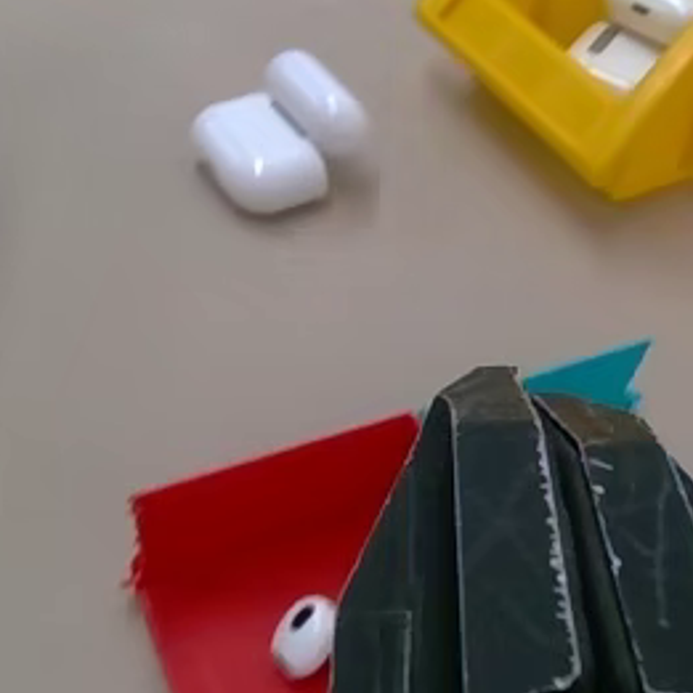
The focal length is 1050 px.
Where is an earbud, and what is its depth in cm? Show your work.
Pixel: (301, 641)
Edge pixels: (297, 679), (308, 594)
Apparent size = sqrt((308 - 297)**2 + (679 - 594)**2) = 86 px
Physical size ~ 1.9 cm
Depth = focal length * physical size / apparent size = 1050 * 1.9 / 86 = 23.2 cm
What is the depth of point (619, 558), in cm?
6.5
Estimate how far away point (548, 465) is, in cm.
7.2
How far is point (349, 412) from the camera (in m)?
0.295
